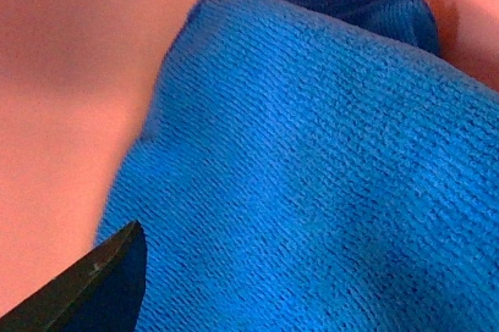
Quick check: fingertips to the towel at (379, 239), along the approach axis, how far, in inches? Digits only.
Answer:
0.6
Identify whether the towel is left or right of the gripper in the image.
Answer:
right
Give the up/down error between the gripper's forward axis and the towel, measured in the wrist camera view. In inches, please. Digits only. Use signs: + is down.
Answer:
+0.6
